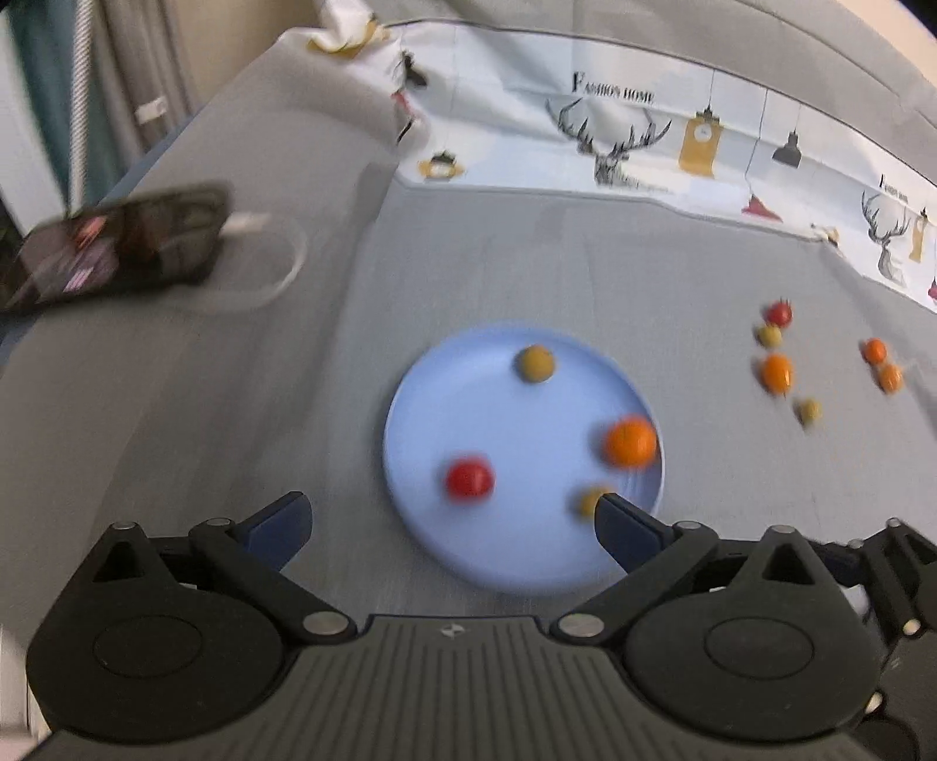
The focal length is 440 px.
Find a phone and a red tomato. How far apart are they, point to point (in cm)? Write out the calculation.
Phone: at (144, 242), depth ≈ 17.3 cm
Red tomato: at (469, 479), depth ≈ 26.7 cm
Offset across the image ≈ 21.4 cm
Depth offset = 26.7 - 17.3 = 9.4 cm
Distance = sqrt(offset across the image^2 + depth offset^2) = sqrt(21.4^2 + 9.4^2) = 23.4 cm
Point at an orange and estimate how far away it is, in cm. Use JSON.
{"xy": [629, 442], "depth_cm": 27.9}
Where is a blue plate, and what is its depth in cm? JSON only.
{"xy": [460, 403], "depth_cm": 31.3}
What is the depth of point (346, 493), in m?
0.275
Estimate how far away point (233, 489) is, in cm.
19.6
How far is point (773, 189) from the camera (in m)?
0.507
